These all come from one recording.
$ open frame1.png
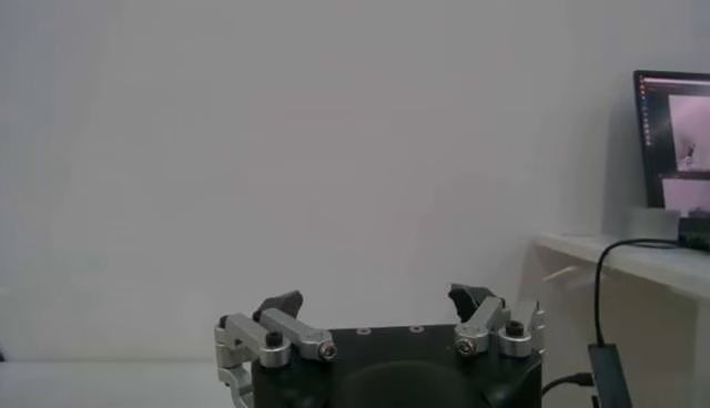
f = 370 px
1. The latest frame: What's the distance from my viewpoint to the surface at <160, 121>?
Looks like 0.537 m.
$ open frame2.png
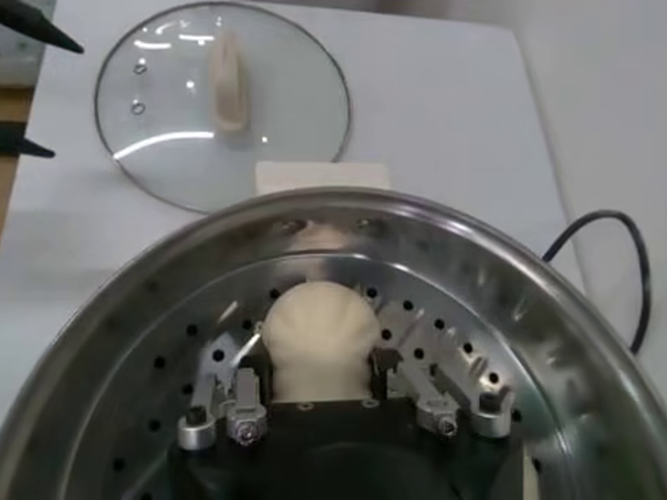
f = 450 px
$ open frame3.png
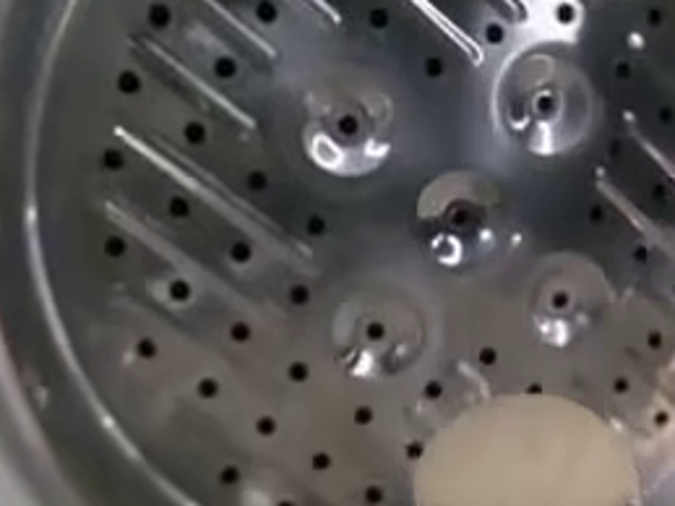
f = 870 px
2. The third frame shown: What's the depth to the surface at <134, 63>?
Estimated at 0.298 m.
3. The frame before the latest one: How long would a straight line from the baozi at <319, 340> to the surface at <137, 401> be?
They're about 0.102 m apart.
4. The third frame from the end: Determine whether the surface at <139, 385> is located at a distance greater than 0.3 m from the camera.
Yes.
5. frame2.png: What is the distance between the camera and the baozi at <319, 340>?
It's about 0.223 m away.
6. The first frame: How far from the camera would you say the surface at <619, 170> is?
The camera is 0.583 m from the surface at <619, 170>.
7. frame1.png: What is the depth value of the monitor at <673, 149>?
Approximately 0.529 m.
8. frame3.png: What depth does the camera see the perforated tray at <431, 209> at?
0.314 m or so.
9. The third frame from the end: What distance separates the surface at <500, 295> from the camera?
0.593 m from the camera.
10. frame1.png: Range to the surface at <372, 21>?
Its depth is about 0.539 m.
